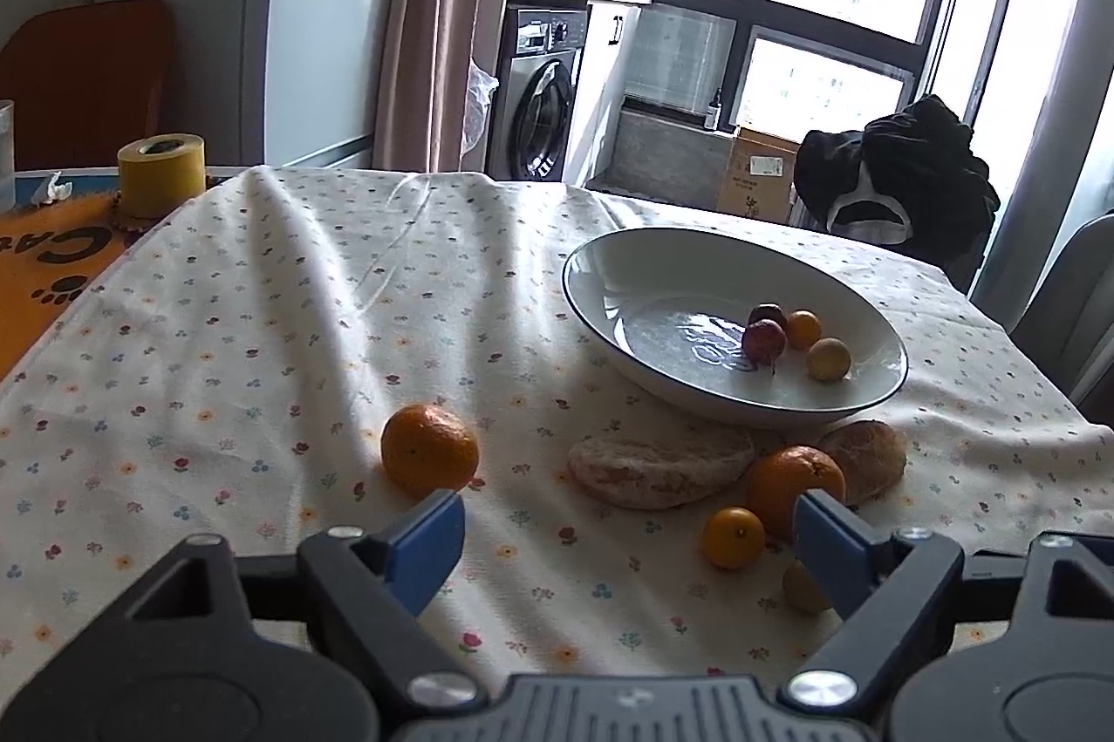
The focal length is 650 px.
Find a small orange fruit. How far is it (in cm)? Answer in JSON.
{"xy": [429, 450], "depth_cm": 23.5}
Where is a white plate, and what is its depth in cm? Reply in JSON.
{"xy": [666, 296], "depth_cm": 41.9}
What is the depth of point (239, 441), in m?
0.246
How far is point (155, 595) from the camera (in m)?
0.069
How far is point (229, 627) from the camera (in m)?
0.062
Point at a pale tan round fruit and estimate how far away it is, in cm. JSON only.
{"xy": [826, 364], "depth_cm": 37.2}
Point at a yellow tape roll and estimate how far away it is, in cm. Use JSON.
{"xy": [158, 171], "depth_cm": 39.6}
